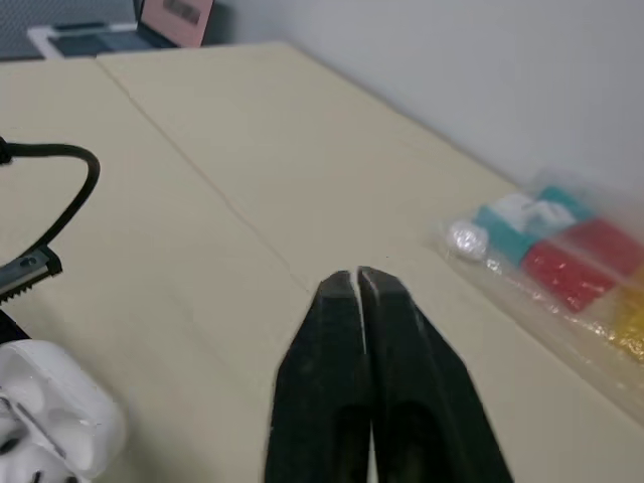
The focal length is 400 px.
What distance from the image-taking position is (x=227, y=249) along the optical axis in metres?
0.379

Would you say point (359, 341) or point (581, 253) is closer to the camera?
point (359, 341)

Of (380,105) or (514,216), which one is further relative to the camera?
(380,105)

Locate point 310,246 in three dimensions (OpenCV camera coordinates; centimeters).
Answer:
(-1.4, 0.3, 40.1)

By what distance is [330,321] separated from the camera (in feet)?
0.228

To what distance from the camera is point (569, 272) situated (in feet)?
1.365

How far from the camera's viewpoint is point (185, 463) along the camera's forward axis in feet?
0.788

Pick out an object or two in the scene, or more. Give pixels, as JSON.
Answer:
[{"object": "case", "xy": [51, 423]}]

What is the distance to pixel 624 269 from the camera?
1.423 feet

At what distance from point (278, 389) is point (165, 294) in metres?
0.296

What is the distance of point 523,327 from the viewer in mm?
371

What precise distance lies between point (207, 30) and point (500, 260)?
0.971 meters

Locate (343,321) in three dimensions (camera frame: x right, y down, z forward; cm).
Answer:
(0.3, 1.4, 6.9)

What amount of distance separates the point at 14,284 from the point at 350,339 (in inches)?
6.62

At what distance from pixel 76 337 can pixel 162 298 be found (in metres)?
0.066

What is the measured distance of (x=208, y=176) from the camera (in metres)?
0.452

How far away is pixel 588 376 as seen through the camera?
0.340 m

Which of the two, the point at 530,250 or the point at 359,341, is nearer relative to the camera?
the point at 359,341
